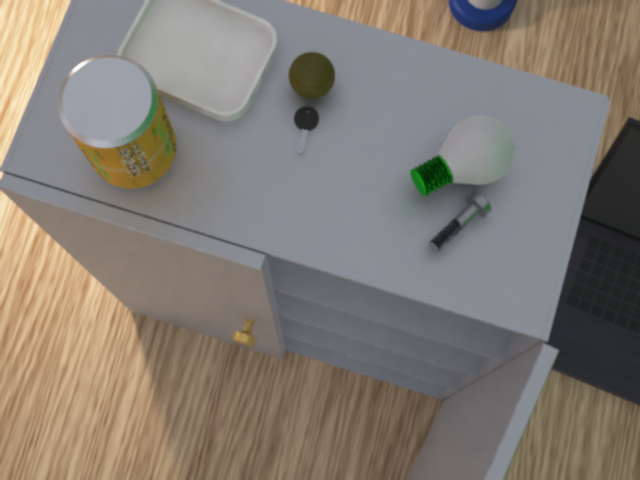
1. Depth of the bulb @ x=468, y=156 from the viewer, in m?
0.8
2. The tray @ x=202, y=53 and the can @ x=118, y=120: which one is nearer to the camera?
can
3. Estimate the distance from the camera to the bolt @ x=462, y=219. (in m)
0.8
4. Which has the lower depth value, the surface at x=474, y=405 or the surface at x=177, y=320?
surface at x=474, y=405
